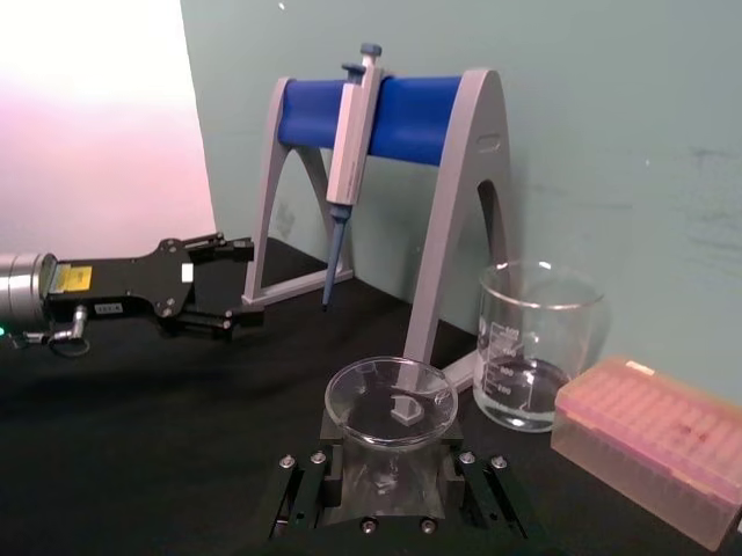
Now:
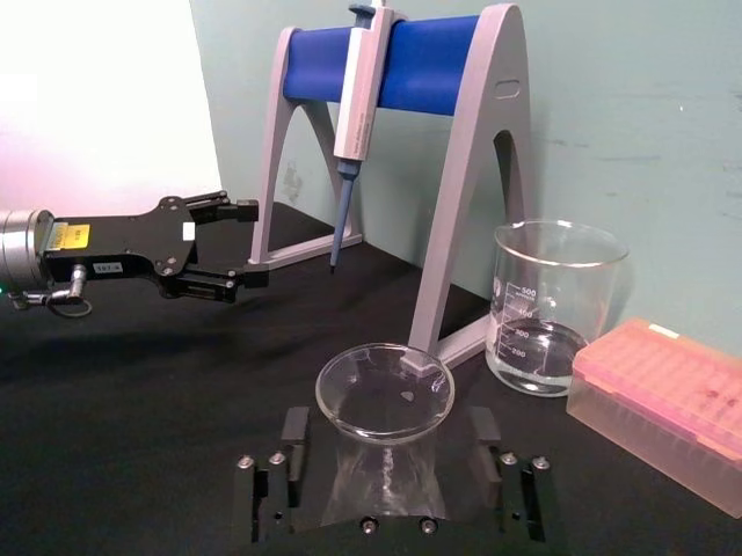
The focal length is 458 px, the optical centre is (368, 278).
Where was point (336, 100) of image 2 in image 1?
[329, 147]
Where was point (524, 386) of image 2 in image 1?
[510, 422]
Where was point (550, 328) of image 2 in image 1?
[534, 364]
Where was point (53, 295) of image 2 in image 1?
[56, 336]
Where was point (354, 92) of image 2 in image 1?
[346, 142]
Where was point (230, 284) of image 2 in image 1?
[227, 324]
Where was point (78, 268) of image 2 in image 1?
[80, 309]
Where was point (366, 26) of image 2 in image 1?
[358, 82]
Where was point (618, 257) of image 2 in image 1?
[595, 299]
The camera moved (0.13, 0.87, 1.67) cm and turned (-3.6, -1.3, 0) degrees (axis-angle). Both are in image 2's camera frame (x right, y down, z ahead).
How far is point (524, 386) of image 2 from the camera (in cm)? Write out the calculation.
Same point in image 1: (510, 422)
Lens distortion: small
With the camera's turn undone = (510, 422) rotated by (3.6, 1.3, 0) degrees = (519, 392)
Shift in y = 392 − 386 = 6 px, too small to triangulate
Estimated depth ≈ 35.5 cm
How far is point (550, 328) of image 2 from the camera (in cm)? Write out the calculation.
Same point in image 1: (534, 364)
Lens distortion: small
With the camera's turn undone = (534, 364) rotated by (3.6, 1.3, 0) degrees = (544, 335)
Shift in y = 335 − 328 = 7 px, too small to triangulate
Estimated depth ≈ 33.1 cm
